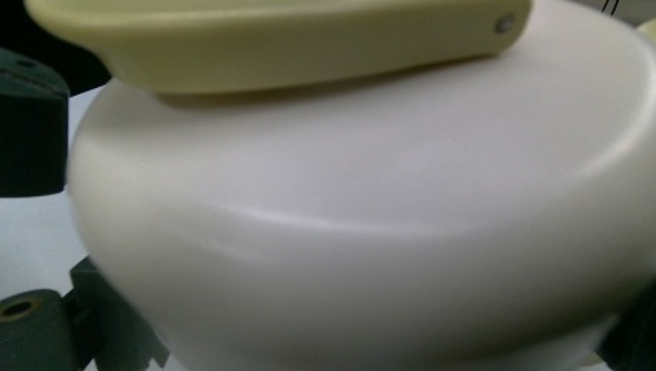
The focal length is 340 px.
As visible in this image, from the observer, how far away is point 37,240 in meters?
0.188

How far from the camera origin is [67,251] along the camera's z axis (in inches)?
7.06

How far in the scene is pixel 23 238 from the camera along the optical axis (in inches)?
7.45

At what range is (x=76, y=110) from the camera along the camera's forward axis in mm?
314

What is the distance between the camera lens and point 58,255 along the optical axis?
17.8cm

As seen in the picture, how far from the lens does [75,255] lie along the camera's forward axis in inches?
6.94

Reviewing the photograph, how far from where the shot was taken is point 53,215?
0.202 m

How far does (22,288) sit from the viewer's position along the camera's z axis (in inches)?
6.44
